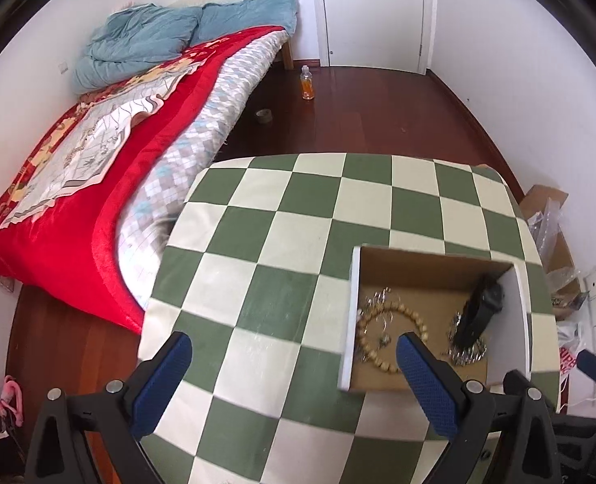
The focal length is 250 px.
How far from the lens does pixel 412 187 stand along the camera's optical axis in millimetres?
330

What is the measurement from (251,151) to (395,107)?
90.3 cm

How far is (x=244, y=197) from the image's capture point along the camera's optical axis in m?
0.346

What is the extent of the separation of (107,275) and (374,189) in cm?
41.5

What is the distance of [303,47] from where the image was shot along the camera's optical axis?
1.592m

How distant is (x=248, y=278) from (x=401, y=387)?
0.662ft

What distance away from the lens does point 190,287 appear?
10.93 inches

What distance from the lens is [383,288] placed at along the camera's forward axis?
0.252 m

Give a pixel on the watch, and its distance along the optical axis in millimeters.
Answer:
(479,314), 181 millimeters

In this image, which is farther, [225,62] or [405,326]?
[225,62]

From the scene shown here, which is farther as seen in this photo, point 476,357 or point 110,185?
point 110,185

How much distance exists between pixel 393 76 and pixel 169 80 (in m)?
1.713

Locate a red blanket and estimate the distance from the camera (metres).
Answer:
(87, 212), 0.303 metres

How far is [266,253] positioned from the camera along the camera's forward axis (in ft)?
0.962

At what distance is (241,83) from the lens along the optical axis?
0.645m

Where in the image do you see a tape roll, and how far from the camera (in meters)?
(263, 116), 1.219 meters

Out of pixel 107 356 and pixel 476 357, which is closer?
pixel 476 357

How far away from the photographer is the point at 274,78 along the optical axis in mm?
1641

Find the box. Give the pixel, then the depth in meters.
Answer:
(350, 317), 0.175 meters

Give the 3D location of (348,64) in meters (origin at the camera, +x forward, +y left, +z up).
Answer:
(1.692, -0.428, 1.513)

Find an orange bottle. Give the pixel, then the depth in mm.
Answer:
[308, 84], 1284 mm

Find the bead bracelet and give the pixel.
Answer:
(372, 322)

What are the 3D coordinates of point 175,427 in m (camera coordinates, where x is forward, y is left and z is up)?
(0.188, 0.131, -0.196)
